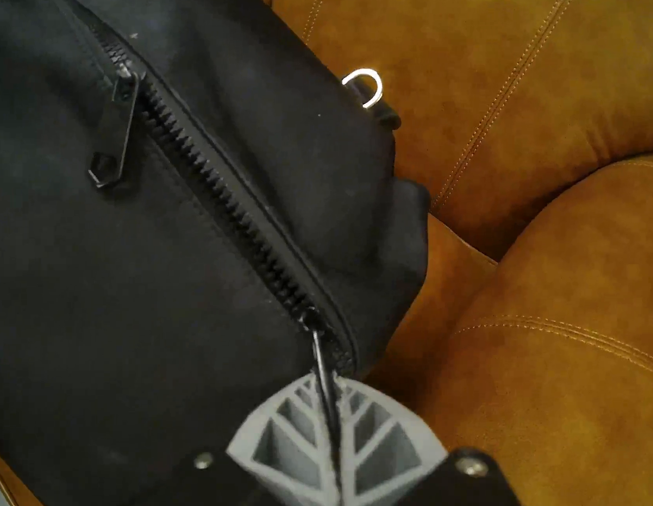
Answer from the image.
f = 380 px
- what depth is the soft black bag at x=58, y=226 at
Roughly is fine. Answer in a sentence.
- The camera is 115 mm from the soft black bag at x=58, y=226.
- please estimate depth for the spot at x=92, y=119
Roughly is fine. Tell me briefly.
- About 116 mm.
- What is the true 3D distance from the spot at x=116, y=391 to the soft black bag at x=58, y=226? Roughly is fine. Tell me briefly.
- Somewhere around 58 mm.
- In terms of distance to the camera, which is greater: the spot at x=510, y=136 or the spot at x=481, y=496? Answer in a sentence.
- It's the spot at x=510, y=136.
- How far does the spot at x=134, y=105 lie from the point of view of this shot? Roughly is fine. Answer in a sentence.
- It's 117 mm away.
- How far would I have to move to get from the spot at x=92, y=119 to the spot at x=635, y=233 in a straight line? Roughly is fine. Answer in a sentence.
- My estimate is 390 mm.
- What is the distance between the camera and the spot at x=635, y=233? Roughly is fine. Tell me briefly.
- Somewhere near 299 mm.
- How far away from the viewer does the spot at x=530, y=294 sit? Roughly is fine. Tell me briefly.
- About 287 mm.
